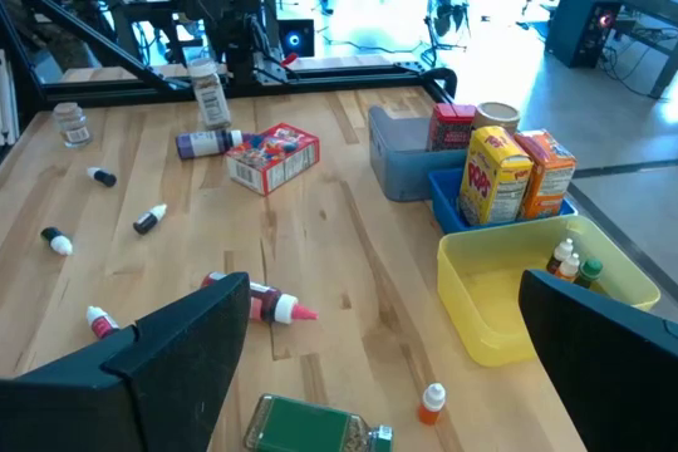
<question>Which side edge, right or left, could the orange box at (x=553, y=158) reach with the shorter sideways trip?</question>
<answer>right</answer>
<question>If the blue bin at (x=447, y=177) were pushed to the left in the image, would it end up nearer the photo's centre?</question>
<answer>yes</answer>
